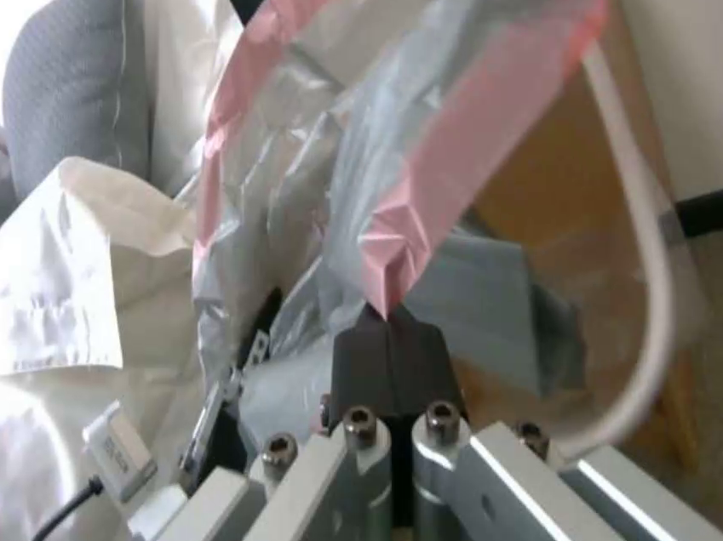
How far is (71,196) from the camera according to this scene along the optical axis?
14.66 inches

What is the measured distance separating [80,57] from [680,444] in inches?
35.12

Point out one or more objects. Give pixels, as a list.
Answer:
- pink band [454,164]

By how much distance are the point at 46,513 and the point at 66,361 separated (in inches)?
4.20

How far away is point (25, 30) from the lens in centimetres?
61.0

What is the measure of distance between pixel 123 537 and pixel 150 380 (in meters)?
0.121

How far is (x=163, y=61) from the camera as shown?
667 millimetres

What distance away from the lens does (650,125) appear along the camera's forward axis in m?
0.608

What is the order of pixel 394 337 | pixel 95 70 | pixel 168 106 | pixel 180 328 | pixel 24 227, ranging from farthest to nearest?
pixel 168 106 > pixel 95 70 > pixel 180 328 > pixel 24 227 > pixel 394 337

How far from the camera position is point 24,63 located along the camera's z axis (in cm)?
60.3

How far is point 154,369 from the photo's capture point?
0.454 meters

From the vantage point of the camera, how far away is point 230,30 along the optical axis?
68.6 centimetres

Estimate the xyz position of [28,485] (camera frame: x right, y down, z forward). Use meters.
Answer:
(-0.313, 0.152, 0.374)

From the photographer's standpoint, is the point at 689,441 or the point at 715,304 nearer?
the point at 689,441

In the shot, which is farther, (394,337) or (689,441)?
(689,441)

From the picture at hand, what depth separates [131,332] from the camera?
0.436 metres

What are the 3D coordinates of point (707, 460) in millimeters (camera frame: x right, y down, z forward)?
(432, 179, 519)
